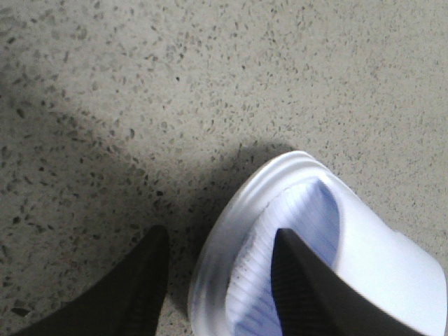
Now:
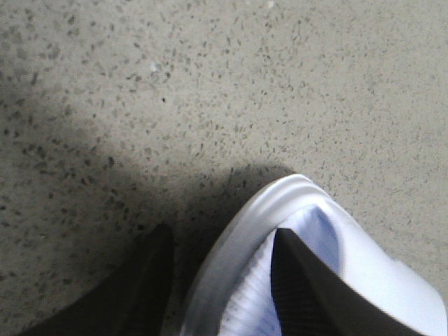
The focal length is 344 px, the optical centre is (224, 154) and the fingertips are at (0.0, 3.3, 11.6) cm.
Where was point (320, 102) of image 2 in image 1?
[324, 84]
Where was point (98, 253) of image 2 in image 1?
[122, 213]
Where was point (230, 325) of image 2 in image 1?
[236, 294]
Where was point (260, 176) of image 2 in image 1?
[267, 152]
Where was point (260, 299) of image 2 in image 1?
[263, 271]
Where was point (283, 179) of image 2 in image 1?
[286, 154]
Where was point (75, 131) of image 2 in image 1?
[100, 104]
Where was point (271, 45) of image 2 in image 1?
[276, 29]
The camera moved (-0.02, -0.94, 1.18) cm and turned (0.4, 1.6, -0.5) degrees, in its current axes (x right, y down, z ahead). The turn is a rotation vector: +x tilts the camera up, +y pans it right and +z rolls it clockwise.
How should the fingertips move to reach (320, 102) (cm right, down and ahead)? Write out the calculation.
Same point in image 1: (324, 84)
Lens distortion: small
With the camera's turn undone = (324, 84) rotated by (-0.4, -1.6, 0.5) degrees = (314, 88)
Shift in y = 88 − 102 = -14 px
Pixels from centre = 88 − 154 = -66 px
Depth = (focal length × move down − pixels from centre × move ahead) / shift = (344 × (-0.94) − (-66) × 1.18) / (-14) = (-323.36 − (-77.88)) / (-14) = -245.48 / (-14) = 17.5 cm
Right of the camera = (x − centre x) × depth / focal length = (320 − 224) × 17.5 / 344 = 4.9 cm
Down from the camera = (y − centre y) × depth / focal length = (102 − 154) × 17.5 / 344 = -2.6 cm
From the fingertips = (right, down, depth) − fingertips = (4.9, -2.6, 17.5) − (0.0, 3.3, 11.6) = (4.9, -5.9, 5.9) cm
Is that point where the fingertips would close? no
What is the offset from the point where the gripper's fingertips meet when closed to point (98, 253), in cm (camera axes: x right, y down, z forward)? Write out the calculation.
Same point in image 1: (122, 213)
Lens distortion: small
With the camera's turn undone = (122, 213) rotated by (-0.4, -1.6, 0.5) degrees = (111, 215)
Shift in y = 215 − 253 = -38 px
Pixels from centre = 215 − 154 = 61 px
Depth = (focal length × move down − pixels from centre × move ahead) / shift = (344 × (-0.94) − 61 × 1.18) / (-38) = (-323.36 − 71.98) / (-38) = -395.34 / (-38) = 10.4 cm
Right of the camera = (x − centre x) × depth / focal length = (98 − 224) × 10.4 / 344 = -3.8 cm
Down from the camera = (y − centre y) × depth / focal length = (253 − 154) × 10.4 / 344 = 3.0 cm
From the fingertips = (right, down, depth) − fingertips = (-3.8, 3.0, 10.4) − (0.0, 3.3, 11.6) = (-3.8, -0.3, -1.2) cm
Is that point where the fingertips would close? maybe
